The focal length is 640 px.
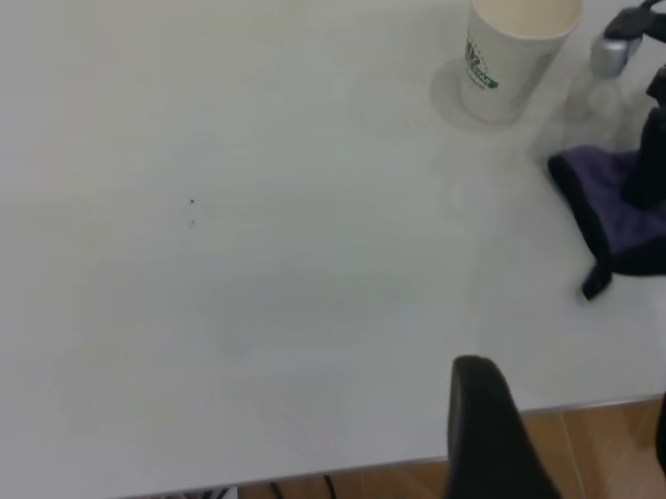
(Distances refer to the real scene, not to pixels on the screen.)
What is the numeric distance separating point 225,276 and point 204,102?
180 millimetres

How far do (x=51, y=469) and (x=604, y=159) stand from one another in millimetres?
500

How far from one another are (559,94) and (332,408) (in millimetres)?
362

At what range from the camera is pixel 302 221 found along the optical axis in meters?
0.541

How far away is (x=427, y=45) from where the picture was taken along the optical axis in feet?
2.060

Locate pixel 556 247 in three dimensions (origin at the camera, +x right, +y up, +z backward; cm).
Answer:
(17.9, 0.8, -53.0)

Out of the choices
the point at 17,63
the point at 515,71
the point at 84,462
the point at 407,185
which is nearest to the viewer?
the point at 84,462

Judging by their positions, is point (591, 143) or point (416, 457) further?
point (591, 143)

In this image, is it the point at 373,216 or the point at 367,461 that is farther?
the point at 373,216

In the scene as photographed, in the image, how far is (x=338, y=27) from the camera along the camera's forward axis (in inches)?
25.08

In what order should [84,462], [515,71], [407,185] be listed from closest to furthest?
[84,462] < [515,71] < [407,185]

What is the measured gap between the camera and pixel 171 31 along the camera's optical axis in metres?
0.633

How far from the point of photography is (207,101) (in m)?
0.596

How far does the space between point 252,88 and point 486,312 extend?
300 millimetres

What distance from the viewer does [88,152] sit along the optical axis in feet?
1.869

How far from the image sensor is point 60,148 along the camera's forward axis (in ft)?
1.876

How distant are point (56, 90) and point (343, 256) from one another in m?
0.317

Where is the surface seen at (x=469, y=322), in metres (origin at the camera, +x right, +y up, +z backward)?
(0.102, -0.052, -0.502)

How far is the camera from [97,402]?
47.4cm

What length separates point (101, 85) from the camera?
60.2cm

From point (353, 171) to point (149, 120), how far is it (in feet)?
0.634

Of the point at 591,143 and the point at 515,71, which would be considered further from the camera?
the point at 591,143

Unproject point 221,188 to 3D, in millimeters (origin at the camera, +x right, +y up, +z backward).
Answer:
(-103, 60, -555)
